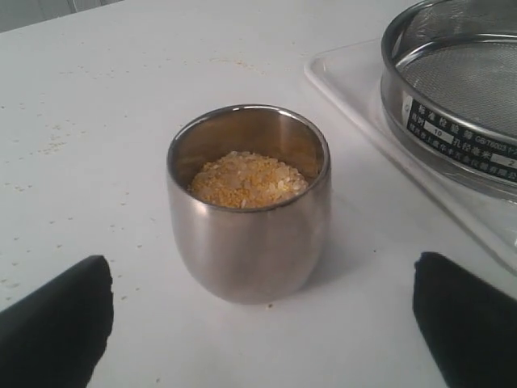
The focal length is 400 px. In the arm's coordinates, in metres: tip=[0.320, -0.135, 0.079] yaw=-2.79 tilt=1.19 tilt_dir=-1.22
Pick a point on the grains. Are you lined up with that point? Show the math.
Grains: pixel (248, 179)
Where the gripper would land if it went straight down: (262, 384)
Gap right in the image ~ -0.006 m
Gap up in the image ~ 0.071 m
Image right, in the arm's axes = (cos(yaw), sin(yaw)) = (cos(-2.79), sin(-2.79)) = (-0.939, -0.344)
Image up, in the arm's axes = (-sin(yaw), cos(yaw)) = (0.344, -0.939)
Move = gap right * image right + gap up * image up = -0.006 * (-0.939, -0.344) + 0.071 * (0.344, -0.939) = (0.030, -0.065) m
Goal = tip + move = (0.320, -0.135) + (0.030, -0.065) = (0.350, -0.200) m
Length of the move = sqrt(0.030**2 + (-0.065)**2) = 0.072 m
Lined up (within 0.02 m)? 0.072 >= 0.02, so no
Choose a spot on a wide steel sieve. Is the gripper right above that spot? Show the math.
Wide steel sieve: pixel (460, 89)
Where the gripper would land if it went straight down: (262, 384)
Gap right in the image ~ 0.160 m
Gap up in the image ~ 0.214 m
Image right, in the arm's axes = (cos(yaw), sin(yaw)) = (cos(-2.79), sin(-2.79)) = (-0.939, -0.344)
Image up, in the arm's axes = (-sin(yaw), cos(yaw)) = (0.344, -0.939)
Move = gap right * image right + gap up * image up = 0.160 * (-0.939, -0.344) + 0.214 * (0.344, -0.939) = (-0.077, -0.256) m
Goal = tip + move = (0.320, -0.135) + (-0.077, -0.256) = (0.243, -0.391) m
Length of the move = sqrt((-0.077)**2 + (-0.256)**2) = 0.267 m
Lined up (within 0.02 m)? 0.267 >= 0.02, so no
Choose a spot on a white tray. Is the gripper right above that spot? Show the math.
White tray: pixel (346, 81)
Where the gripper would land if it went straight down: (262, 384)
Gap right in the image ~ 0.074 m
Gap up in the image ~ 0.238 m
Image right, in the arm's axes = (cos(yaw), sin(yaw)) = (cos(-2.79), sin(-2.79)) = (-0.939, -0.344)
Image up, in the arm's axes = (-sin(yaw), cos(yaw)) = (0.344, -0.939)
Move = gap right * image right + gap up * image up = 0.074 * (-0.939, -0.344) + 0.238 * (0.344, -0.939) = (0.012, -0.249) m
Goal = tip + move = (0.320, -0.135) + (0.012, -0.249) = (0.332, -0.384) m
Length of the move = sqrt(0.012**2 + (-0.249)**2) = 0.249 m
Lined up (within 0.02 m)? 0.249 >= 0.02, so no
